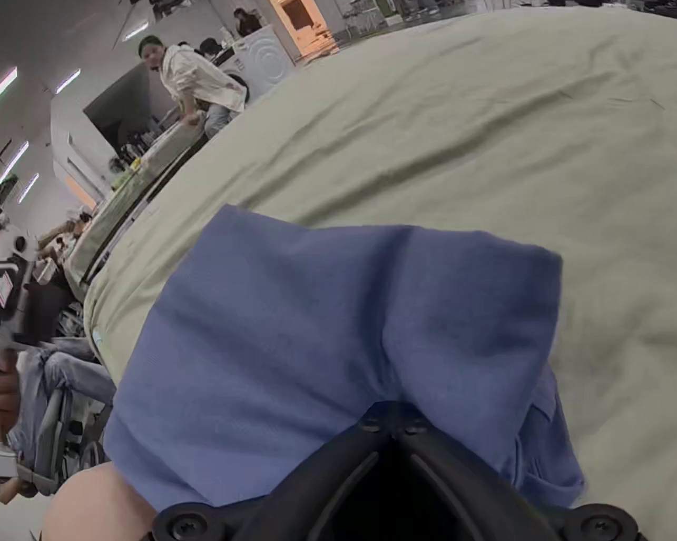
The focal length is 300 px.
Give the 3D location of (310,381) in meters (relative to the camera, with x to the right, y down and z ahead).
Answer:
(-0.012, 0.042, 0.109)

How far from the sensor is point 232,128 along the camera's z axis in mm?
784

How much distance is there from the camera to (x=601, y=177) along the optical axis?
4.67 inches

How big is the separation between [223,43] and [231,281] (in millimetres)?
3300

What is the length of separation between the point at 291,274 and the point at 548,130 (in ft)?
0.644

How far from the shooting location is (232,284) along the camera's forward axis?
139 millimetres

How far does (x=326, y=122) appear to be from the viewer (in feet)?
1.190

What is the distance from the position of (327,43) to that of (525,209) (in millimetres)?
8153

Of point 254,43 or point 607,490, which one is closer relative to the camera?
point 607,490

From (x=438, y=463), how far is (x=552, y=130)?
217 millimetres

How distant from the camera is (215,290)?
141 mm

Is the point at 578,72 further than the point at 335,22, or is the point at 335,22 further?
the point at 335,22

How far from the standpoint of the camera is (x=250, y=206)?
0.305 meters

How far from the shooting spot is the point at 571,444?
65 mm

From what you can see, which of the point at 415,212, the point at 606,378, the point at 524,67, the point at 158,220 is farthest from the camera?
the point at 158,220

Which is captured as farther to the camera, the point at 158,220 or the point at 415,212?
the point at 158,220

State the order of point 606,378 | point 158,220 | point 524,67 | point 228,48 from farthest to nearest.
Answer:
point 228,48 → point 158,220 → point 524,67 → point 606,378

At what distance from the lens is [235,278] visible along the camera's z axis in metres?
0.139

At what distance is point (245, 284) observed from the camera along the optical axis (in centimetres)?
13.5

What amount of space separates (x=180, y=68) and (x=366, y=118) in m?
1.758

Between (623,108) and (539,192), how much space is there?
0.138 meters

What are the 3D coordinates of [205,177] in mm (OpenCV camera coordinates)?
(-258, -174, 526)

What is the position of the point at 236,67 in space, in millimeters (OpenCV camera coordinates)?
(-960, -1744, 2168)
